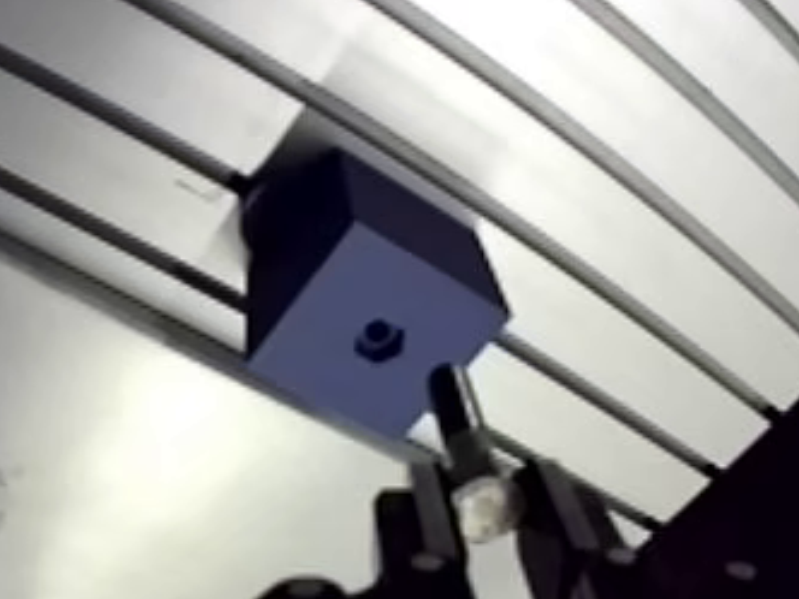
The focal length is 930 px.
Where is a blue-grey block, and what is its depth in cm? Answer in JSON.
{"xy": [374, 287], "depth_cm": 33.7}
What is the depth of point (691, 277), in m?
0.422
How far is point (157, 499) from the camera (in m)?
0.475
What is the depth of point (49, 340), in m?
0.413
